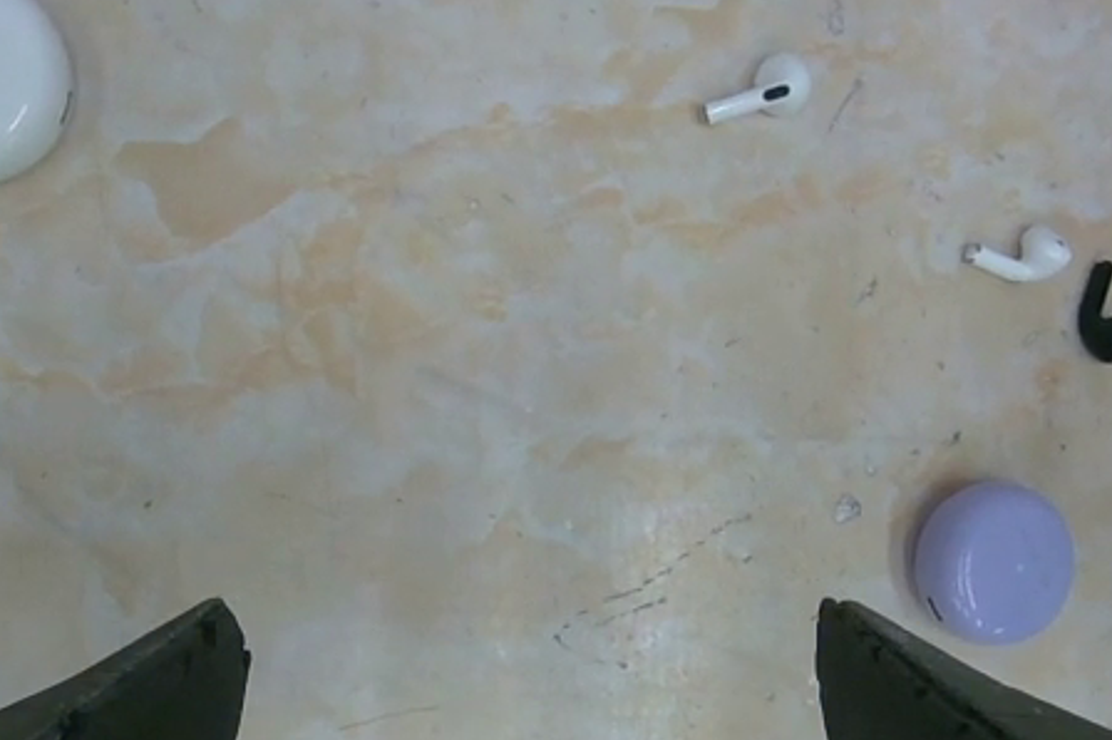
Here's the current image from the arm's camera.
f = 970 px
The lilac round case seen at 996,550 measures 0.048 m across.
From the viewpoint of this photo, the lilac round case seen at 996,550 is 0.281 m away.
